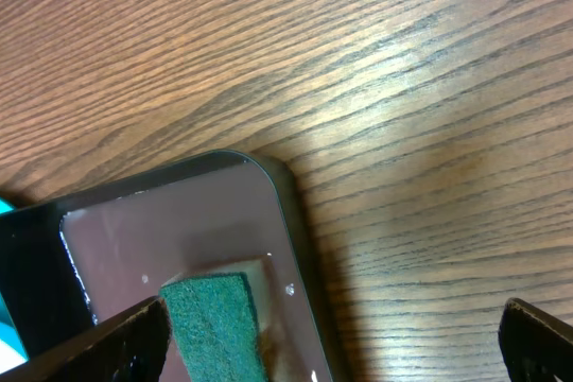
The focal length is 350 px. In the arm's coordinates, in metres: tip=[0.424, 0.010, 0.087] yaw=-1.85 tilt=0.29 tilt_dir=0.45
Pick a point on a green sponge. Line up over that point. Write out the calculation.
Green sponge: pixel (203, 335)
Going straight down, the gripper lands at: (368, 218)
Offset right in the picture ≈ -0.079 m
Offset up in the picture ≈ -0.056 m
Picture right, in the arm's axes = (cos(yaw), sin(yaw)) = (cos(-1.85), sin(-1.85)) = (-0.276, -0.961)
Picture up, in the arm's axes = (-sin(yaw), cos(yaw)) = (0.961, -0.276)
Move = offset right × picture right + offset up × picture up = -0.079 × (-0.276, -0.961) + (-0.056) × (0.961, -0.276) = (-0.032, 0.091) m
New position = tip + move = (0.424, 0.010) + (-0.032, 0.091) = (0.392, 0.101) m
Distance to move = √((-0.032)² + 0.091²) = 0.096 m
Lined up already (within 0.02 m)? 0.096 ≥ 0.02, so no
